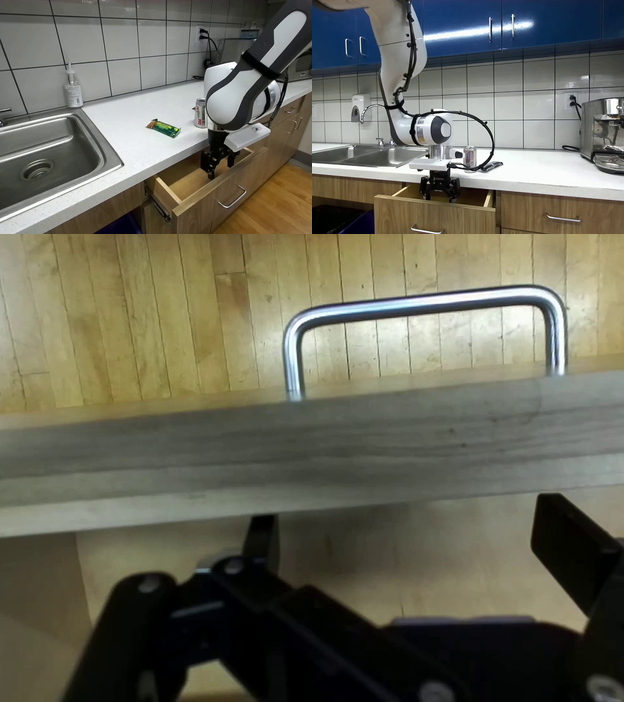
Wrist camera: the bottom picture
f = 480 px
closest to cam between point (560, 569) and point (603, 313)?
When point (560, 569) and point (603, 313) are compared by distance to the camera, the closer is point (560, 569).
Between point (85, 271) and point (560, 569), how far is it?
Measured point to point, point (560, 569) and point (85, 271) are 97.1 cm apart.
How far away from the viewer does point (85, 271) sit?
The depth of point (85, 271) is 88.3 cm.
the depth at point (542, 578)?
The camera sees point (542, 578) at a depth of 23.5 cm.
